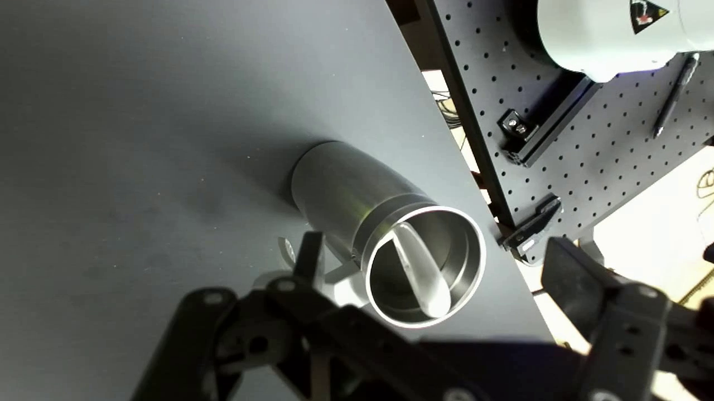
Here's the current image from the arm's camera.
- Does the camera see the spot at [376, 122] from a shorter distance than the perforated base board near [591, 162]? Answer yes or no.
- yes
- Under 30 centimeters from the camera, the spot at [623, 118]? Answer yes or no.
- no
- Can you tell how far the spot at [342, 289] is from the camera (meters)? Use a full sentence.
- The distance between the lens and the spot at [342, 289] is 0.259 meters.
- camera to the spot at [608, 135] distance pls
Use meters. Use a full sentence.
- Seen from the camera, the spot at [608, 135] lies at a depth of 0.580 meters.
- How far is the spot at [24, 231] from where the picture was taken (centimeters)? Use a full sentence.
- From the lens, the spot at [24, 231] is about 38.1 centimeters away.
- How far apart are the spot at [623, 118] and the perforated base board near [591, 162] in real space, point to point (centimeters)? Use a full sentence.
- The direct distance between the spot at [623, 118] and the perforated base board near [591, 162] works out to 7.5 centimeters.
